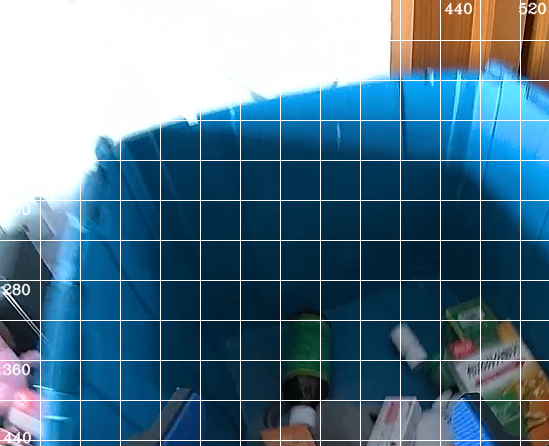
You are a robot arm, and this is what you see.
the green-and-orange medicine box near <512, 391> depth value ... 30 cm
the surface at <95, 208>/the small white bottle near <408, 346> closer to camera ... the surface at <95, 208>
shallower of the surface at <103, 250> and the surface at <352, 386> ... the surface at <103, 250>
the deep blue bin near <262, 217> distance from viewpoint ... 40 cm
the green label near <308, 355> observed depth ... 39 cm
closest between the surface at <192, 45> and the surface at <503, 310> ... the surface at <503, 310>
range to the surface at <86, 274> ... 19 cm
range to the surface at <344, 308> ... 49 cm
